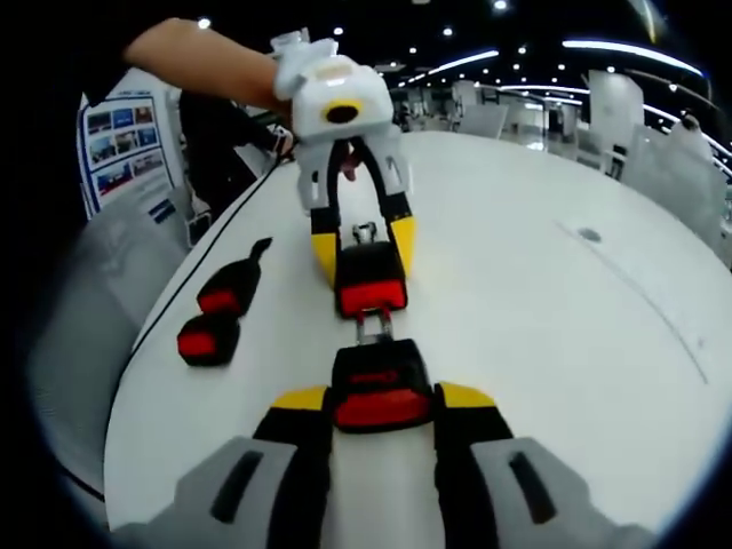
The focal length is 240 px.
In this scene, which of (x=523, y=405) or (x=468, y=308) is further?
(x=468, y=308)

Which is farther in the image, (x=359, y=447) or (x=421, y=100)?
(x=421, y=100)

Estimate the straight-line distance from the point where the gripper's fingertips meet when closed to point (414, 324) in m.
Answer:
0.06

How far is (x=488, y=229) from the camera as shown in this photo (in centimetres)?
25.6

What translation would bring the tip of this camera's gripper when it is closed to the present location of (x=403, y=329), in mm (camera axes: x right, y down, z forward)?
(17, -28, 40)

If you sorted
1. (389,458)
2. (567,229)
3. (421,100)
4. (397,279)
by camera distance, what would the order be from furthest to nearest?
(421,100), (567,229), (397,279), (389,458)

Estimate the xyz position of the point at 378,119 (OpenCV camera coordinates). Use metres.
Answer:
(0.004, -0.121, 0.152)

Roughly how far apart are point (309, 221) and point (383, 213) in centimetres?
19.4

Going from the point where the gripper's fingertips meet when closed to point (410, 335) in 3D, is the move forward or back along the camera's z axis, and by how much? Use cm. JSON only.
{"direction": "forward", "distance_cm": 3.5}

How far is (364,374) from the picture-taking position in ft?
0.36

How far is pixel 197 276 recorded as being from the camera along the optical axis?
0.29 meters

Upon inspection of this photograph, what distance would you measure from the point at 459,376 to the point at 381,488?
7.8 centimetres

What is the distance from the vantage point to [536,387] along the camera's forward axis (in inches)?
4.32

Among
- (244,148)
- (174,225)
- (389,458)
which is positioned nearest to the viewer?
(389,458)

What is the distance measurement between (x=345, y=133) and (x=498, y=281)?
177 millimetres

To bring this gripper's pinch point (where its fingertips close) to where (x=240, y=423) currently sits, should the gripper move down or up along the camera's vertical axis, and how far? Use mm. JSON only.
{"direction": "down", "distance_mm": 30}

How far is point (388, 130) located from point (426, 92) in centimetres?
654.0

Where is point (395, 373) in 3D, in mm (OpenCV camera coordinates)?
(10, 44, 108)

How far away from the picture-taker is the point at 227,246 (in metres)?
0.35

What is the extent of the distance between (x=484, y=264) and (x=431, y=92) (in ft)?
21.55

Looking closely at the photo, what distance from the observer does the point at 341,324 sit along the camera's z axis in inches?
7.03

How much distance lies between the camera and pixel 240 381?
0.15 m

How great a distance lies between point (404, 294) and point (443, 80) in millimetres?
6704

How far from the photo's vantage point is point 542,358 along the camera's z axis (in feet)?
0.40

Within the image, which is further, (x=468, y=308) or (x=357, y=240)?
(x=357, y=240)

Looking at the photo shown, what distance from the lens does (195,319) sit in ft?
0.54

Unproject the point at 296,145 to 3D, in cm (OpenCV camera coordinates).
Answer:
(-6.8, -12.0, 18.3)
